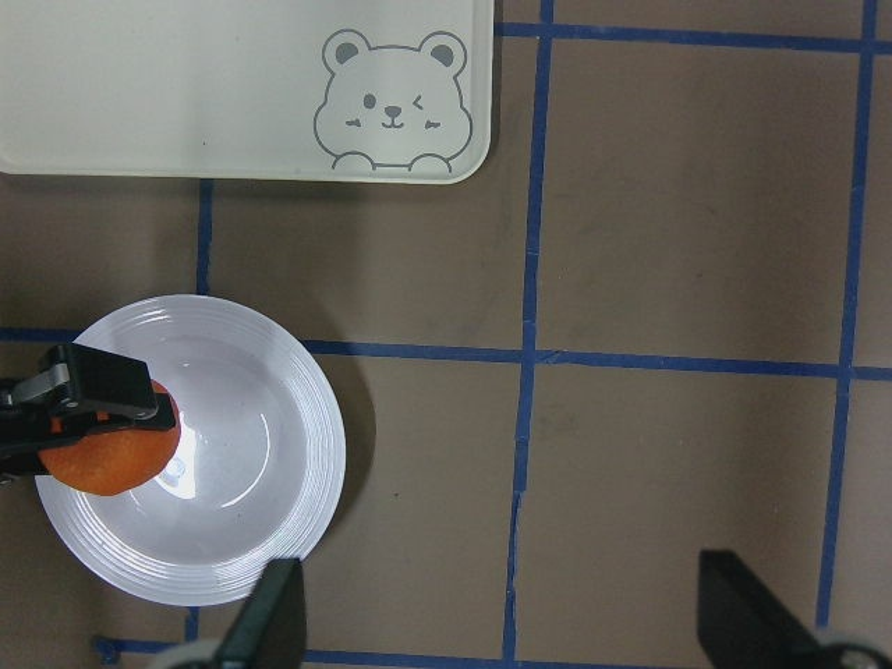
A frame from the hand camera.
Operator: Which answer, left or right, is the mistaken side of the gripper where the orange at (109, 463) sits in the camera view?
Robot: right
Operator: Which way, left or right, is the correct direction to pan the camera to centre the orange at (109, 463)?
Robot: left
